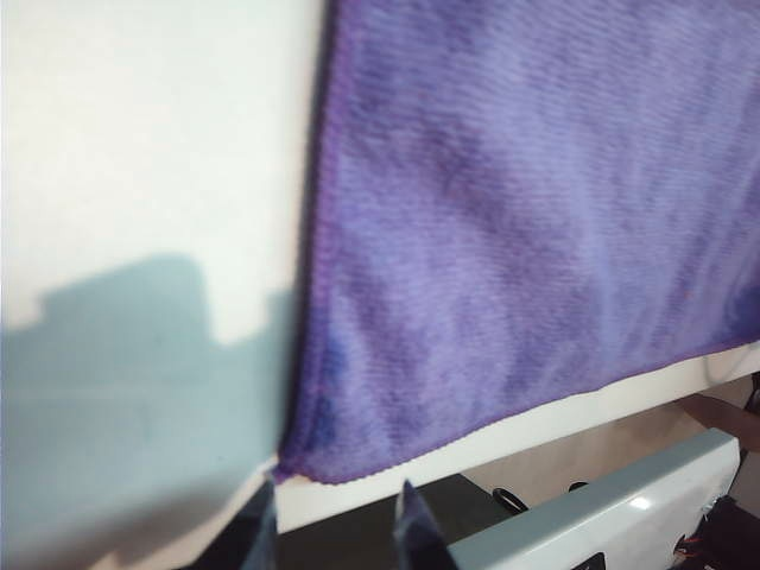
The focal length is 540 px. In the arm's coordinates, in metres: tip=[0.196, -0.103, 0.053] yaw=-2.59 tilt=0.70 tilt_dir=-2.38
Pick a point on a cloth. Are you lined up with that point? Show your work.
Cloth: pixel (537, 214)
Going straight down, the gripper lands at: (254, 416)
Error right in the picture ≈ 0.085 m
Error up in the picture ≈ 0.036 m
Picture right, in the arm's axes = (cos(yaw), sin(yaw)) = (cos(-2.59), sin(-2.59)) = (-0.852, -0.524)
Picture up, in the arm's axes = (-sin(yaw), cos(yaw)) = (0.524, -0.852)
Move = error right × picture right + error up × picture up = 0.085 × (-0.852, -0.524) + 0.036 × (0.524, -0.852) = (-0.054, -0.075) m
Target = tip + move = (0.196, -0.103) + (-0.054, -0.075) = (0.142, -0.178) m
Distance to move = √((-0.054)² + (-0.075)²) = 0.092 m
Lined up (within 0.02 m)? 0.092 ≥ 0.02, so no
